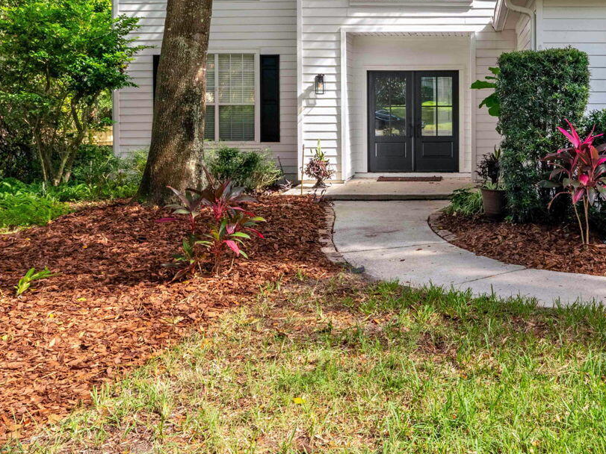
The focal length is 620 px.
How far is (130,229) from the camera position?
24.6ft

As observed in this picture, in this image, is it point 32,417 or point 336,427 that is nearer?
point 336,427

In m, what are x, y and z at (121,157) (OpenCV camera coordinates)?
(-3.27, -1.45, 13.52)

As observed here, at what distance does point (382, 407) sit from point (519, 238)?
388 cm

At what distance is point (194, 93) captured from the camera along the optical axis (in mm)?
8854

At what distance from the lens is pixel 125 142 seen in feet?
45.4

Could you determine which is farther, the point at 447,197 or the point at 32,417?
the point at 447,197

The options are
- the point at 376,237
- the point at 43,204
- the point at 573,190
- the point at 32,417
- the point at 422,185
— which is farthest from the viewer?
the point at 422,185

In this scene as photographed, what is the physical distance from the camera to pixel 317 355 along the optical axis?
3745 millimetres

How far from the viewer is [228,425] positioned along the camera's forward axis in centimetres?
303

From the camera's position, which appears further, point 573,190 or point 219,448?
point 573,190

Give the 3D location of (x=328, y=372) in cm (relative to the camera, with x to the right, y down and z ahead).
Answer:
(18, 73, 345)

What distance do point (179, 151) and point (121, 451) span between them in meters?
6.33

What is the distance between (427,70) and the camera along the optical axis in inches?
478

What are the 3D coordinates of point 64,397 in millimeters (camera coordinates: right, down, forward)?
(-1036, 768, 3555)

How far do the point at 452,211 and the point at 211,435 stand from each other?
594cm

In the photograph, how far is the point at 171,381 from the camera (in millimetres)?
3587

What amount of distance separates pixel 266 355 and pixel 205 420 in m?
0.75

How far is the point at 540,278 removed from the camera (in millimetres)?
5051

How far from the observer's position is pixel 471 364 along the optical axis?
11.0 feet

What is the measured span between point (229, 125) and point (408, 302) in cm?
949

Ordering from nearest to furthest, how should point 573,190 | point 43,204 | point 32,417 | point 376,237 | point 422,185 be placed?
point 32,417, point 573,190, point 376,237, point 43,204, point 422,185

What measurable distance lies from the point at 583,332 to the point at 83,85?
30.3ft
